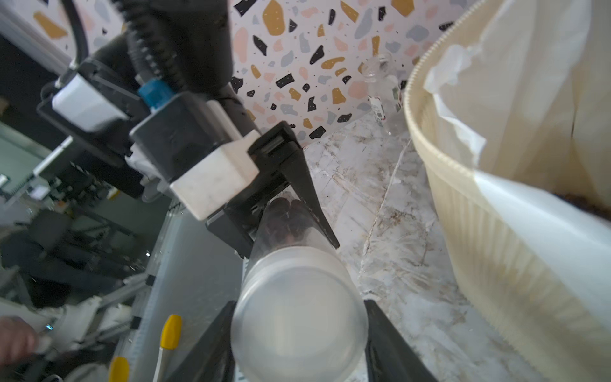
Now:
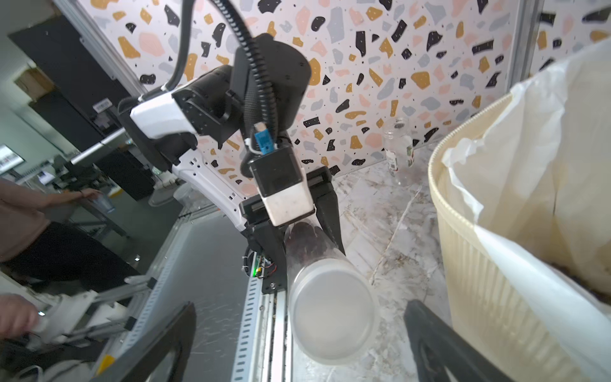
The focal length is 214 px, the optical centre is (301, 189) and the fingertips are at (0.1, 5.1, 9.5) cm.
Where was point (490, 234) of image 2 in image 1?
[492, 180]
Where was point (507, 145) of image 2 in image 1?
[515, 49]
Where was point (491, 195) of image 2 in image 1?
[494, 124]
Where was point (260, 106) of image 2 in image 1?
[141, 52]
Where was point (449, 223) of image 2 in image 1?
[438, 174]
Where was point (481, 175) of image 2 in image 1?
[480, 98]
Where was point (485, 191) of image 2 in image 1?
[486, 120]
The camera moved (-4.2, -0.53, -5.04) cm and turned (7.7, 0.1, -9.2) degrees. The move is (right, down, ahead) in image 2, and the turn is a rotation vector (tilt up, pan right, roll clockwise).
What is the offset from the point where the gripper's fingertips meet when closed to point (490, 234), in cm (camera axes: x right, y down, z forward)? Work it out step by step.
In image 1: (492, 180)
Lens distortion: small
Corrected for the turn = (492, 180) rotated by (-7.7, -0.1, 9.2) degrees = (490, 240)
Disparity in y = 240 − 234 = 6 px, too small to triangulate
Depth by eye ≈ 12.8 cm
Right of the camera ≈ 11.3 cm
Down from the camera ≈ 2.5 cm
Offset = (right, down, depth) − fingertips = (11.3, 2.5, 12.8) − (0.1, 5.1, 9.5) = (11.2, -2.6, 3.3) cm
Would closing now pinch that exact spot? no
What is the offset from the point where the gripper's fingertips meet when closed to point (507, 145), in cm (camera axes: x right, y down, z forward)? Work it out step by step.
In image 1: (515, 49)
Lens distortion: small, but non-square pixels can throw off triangulation
Depth by eye ≈ 21.2 cm
Right of the camera ≈ 20.5 cm
Down from the camera ≈ -4.0 cm
Offset = (right, down, depth) − fingertips = (20.5, -4.0, 21.2) − (0.1, 5.1, 9.5) = (20.4, -9.1, 11.7) cm
Would closing now pinch that exact spot? no
